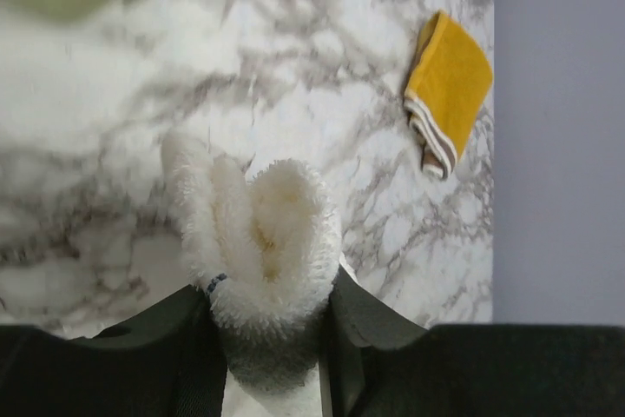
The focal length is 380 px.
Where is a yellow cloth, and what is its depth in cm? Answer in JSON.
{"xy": [450, 82], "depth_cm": 43.3}
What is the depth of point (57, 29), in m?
0.169
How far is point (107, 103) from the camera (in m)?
0.186
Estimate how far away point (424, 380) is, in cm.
4.0
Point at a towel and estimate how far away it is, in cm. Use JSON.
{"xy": [261, 225], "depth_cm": 12.7}
